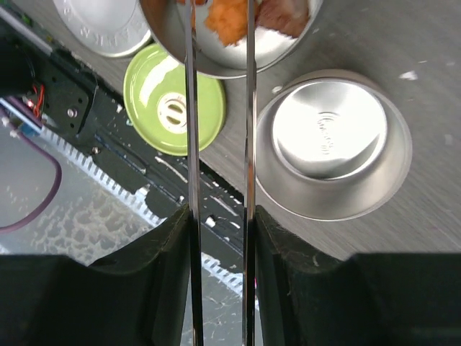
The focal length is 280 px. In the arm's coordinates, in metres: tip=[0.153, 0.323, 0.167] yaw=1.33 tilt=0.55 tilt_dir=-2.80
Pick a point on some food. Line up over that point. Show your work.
Food: pixel (227, 18)
Going straight down, the gripper lands at: (270, 140)
Gap right in the image ≈ -0.034 m
Gap up in the image ≈ 0.099 m
Image right, in the arm's axes = (cos(yaw), sin(yaw)) = (cos(1.33), sin(1.33)) = (0.238, 0.971)
Image up, in the arm's axes = (-sin(yaw), cos(yaw)) = (-0.971, 0.238)
Move = gap right × image right + gap up × image up = -0.034 × (0.238, 0.971) + 0.099 × (-0.971, 0.238) = (-0.104, -0.009) m
Target = tip + move = (0.153, 0.323) + (-0.104, -0.009) = (0.049, 0.314) m
Length of the move = √((-0.104)² + (-0.009)²) = 0.104 m
Lined up before moving (within 0.02 m)? 0.104 ≥ 0.02, so no
